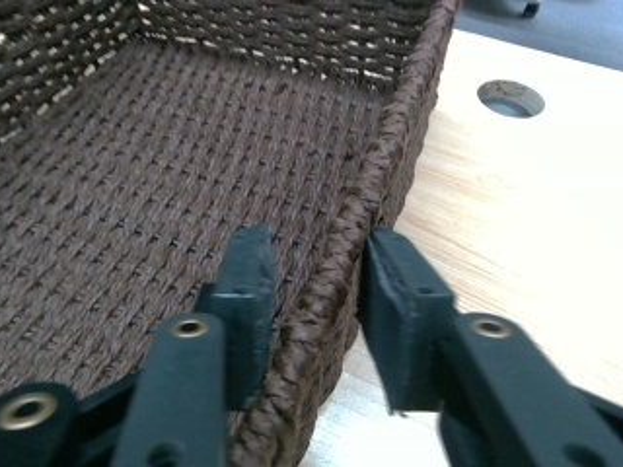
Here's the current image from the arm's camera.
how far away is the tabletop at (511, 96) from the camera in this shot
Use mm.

Approx. 336 mm.

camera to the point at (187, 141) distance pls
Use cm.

Approx. 25.7 cm.

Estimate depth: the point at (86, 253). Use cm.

Approx. 20.6 cm.

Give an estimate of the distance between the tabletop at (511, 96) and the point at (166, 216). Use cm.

Approx. 27.5 cm.

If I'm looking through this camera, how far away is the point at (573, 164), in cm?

Approx. 29.1 cm.

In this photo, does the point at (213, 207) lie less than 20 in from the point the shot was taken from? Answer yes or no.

Yes.

